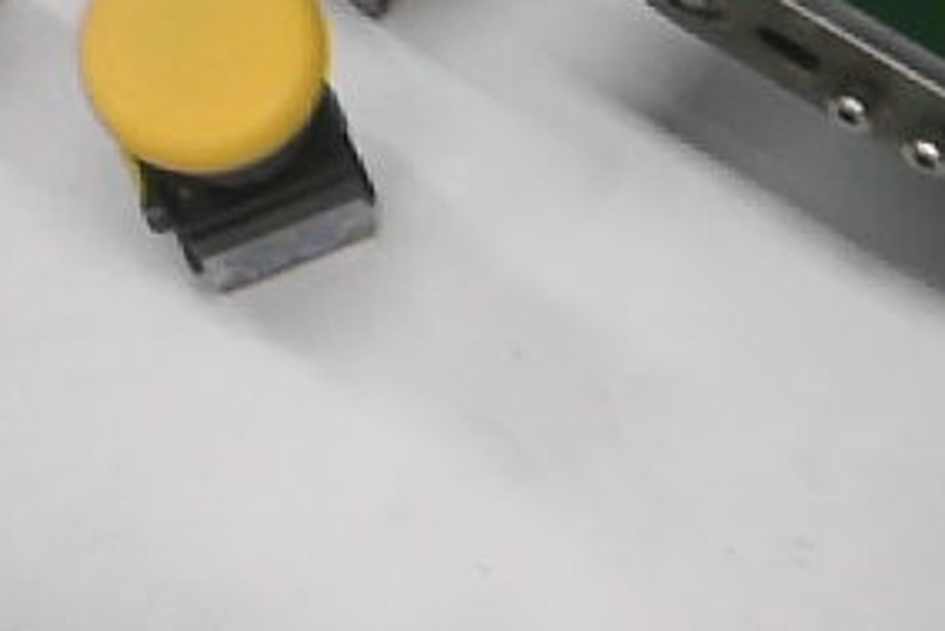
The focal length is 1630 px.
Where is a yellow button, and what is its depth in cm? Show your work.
Pixel: (205, 28)
Edges: (81, 53), (325, 53)
Span in pixels = 325 - 81 = 244 px
Real span ≈ 3.7 cm
Depth = focal length · real span / span in pixels = 1630 · 3.7 / 244 = 24.7 cm
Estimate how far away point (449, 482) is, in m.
0.309
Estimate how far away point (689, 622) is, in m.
0.304
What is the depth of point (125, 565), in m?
0.305
